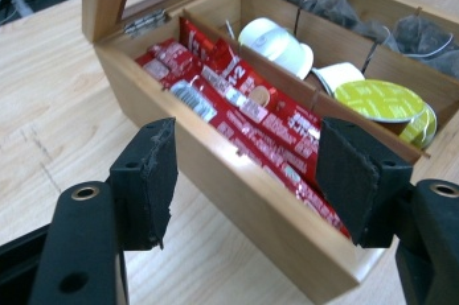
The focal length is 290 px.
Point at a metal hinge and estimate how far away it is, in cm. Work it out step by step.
Pixel: (154, 20)
Edges: (126, 33), (165, 13)
Apparent size = √((165 − 126)² + (33 − 13)²) = 44 px
Physical size ≈ 3.7 cm
Depth = focal length × physical size / apparent size = 290 × 3.7 / 44 = 24.4 cm
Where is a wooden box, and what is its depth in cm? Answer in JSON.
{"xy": [327, 266], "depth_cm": 12.9}
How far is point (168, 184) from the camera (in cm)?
9.4
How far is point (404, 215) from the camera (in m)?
0.068
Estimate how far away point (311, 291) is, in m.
0.165
